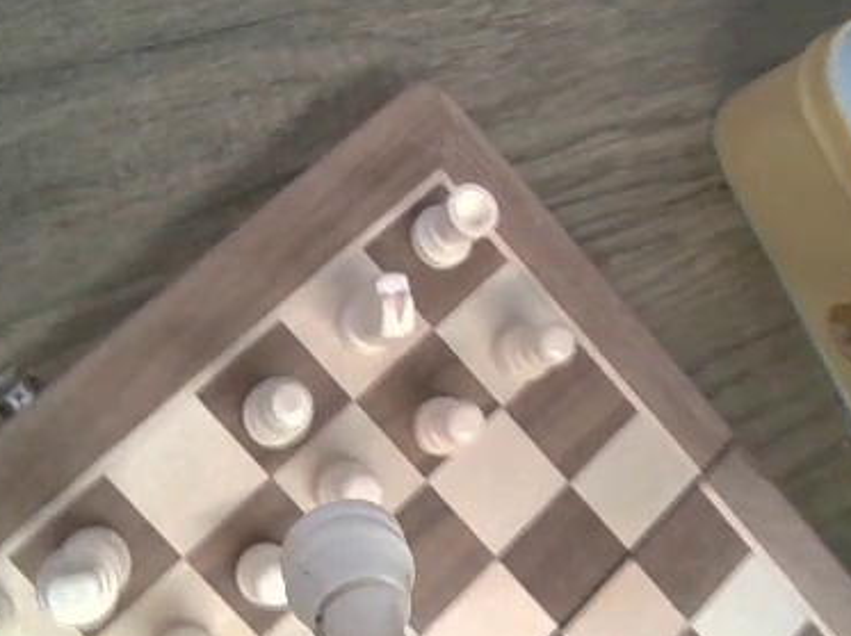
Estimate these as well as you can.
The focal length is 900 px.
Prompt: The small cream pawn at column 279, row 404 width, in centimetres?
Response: Best guess: 1.9cm.

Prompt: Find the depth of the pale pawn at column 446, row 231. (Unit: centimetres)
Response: 23.8cm, roughly.

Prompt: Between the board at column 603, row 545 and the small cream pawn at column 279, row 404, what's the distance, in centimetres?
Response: Roughly 10.4cm.

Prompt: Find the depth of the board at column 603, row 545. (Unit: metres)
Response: Depth: 0.262m.

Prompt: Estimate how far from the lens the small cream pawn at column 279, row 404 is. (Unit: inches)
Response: About 9.1in from the camera.

